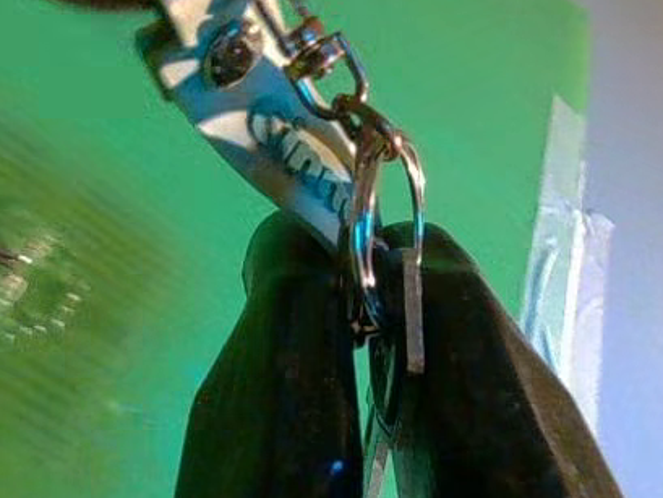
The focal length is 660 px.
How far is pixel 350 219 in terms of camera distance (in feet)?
0.269

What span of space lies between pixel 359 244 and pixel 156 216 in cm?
7.8

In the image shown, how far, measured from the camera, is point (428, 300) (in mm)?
76

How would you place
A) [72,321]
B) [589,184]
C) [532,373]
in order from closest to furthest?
[532,373] → [72,321] → [589,184]

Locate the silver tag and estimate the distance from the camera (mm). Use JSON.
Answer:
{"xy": [239, 115], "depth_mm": 79}

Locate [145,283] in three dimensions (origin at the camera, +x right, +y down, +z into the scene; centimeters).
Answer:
(-4.0, 0.7, 14.0)

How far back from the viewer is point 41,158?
0.438 feet

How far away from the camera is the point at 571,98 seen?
0.995ft

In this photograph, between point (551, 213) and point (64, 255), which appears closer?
point (64, 255)

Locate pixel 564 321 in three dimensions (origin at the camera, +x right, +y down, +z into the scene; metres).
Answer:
(0.084, 0.026, 0.243)

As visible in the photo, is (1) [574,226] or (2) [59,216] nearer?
(2) [59,216]

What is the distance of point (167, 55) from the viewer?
74 millimetres

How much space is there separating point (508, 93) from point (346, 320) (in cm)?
21.4

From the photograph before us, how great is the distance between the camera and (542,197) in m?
0.254

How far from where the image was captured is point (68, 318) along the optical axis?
0.421 ft

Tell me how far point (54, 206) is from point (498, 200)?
15.3cm

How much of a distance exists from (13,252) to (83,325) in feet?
0.065

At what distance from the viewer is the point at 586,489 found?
6.5 cm
